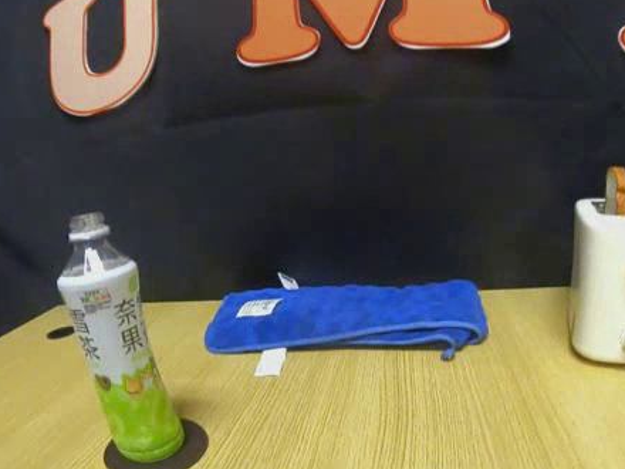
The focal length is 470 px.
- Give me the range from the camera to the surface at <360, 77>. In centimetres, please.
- Approximately 62.5 cm
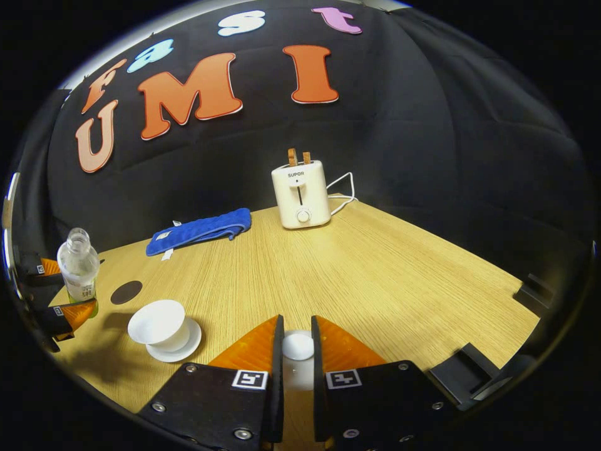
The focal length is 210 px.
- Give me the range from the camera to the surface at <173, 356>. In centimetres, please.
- Approximately 14.0 cm
